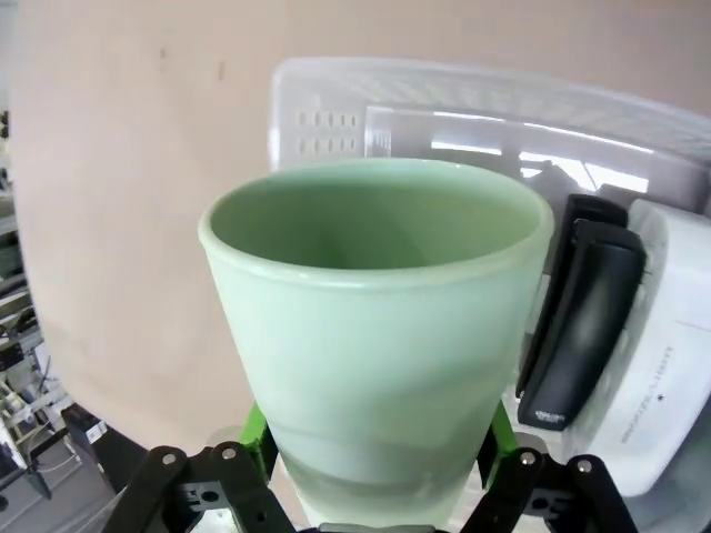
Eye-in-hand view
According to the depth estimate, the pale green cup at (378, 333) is 6 cm from the camera.
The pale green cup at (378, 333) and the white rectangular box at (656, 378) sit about 13 cm from each other.
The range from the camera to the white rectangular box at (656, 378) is 12 cm.
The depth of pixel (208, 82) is 24 cm.
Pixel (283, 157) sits 16 cm from the camera.
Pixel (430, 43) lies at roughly 18 cm from the camera.
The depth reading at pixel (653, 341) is 12 cm.
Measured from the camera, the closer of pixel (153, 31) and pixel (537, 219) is pixel (537, 219).
